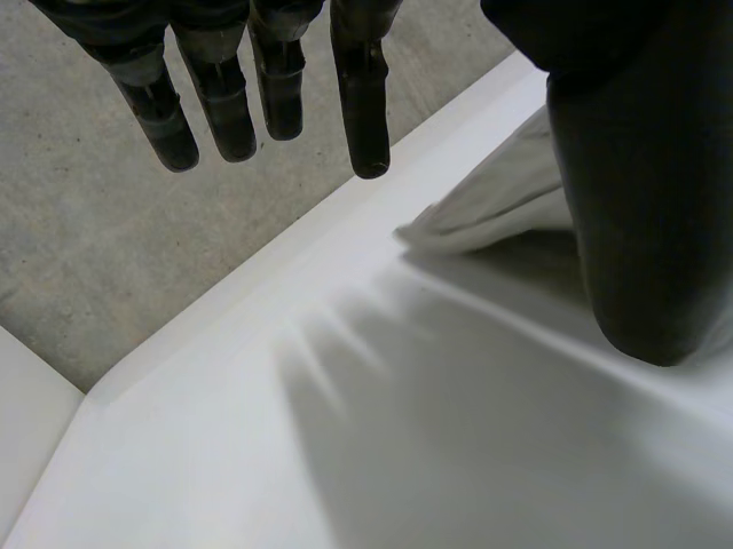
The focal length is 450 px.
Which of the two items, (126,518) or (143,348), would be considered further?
(143,348)

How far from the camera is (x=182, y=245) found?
54.9 cm

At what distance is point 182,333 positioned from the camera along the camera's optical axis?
1.558ft

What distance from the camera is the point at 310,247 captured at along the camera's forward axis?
1.426ft

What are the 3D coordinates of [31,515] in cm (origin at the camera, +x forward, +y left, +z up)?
(32.1, 24.2, -17.1)

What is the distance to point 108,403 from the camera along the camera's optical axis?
0.43m

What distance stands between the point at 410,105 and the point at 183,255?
1.163ft

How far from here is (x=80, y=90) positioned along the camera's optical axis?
18.91 inches

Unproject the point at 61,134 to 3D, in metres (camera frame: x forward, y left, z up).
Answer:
(0.483, 0.332, 0.157)

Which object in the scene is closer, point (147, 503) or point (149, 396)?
point (147, 503)

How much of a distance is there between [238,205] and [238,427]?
14.70 inches

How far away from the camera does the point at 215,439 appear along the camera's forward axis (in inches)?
9.71

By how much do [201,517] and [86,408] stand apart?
1.149 feet

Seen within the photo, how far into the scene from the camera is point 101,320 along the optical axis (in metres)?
0.54

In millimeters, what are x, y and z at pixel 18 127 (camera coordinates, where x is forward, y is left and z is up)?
(470, 368, 159)

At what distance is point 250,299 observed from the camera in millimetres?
421

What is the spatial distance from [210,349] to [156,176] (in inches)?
10.19

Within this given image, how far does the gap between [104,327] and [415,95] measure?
1.622 ft

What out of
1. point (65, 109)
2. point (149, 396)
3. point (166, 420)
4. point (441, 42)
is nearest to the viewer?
point (166, 420)

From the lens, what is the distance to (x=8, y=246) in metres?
0.49

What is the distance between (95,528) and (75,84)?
1.471ft

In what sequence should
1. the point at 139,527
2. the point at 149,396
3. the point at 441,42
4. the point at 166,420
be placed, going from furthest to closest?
the point at 441,42 → the point at 149,396 → the point at 166,420 → the point at 139,527

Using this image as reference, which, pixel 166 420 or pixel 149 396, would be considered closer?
pixel 166 420
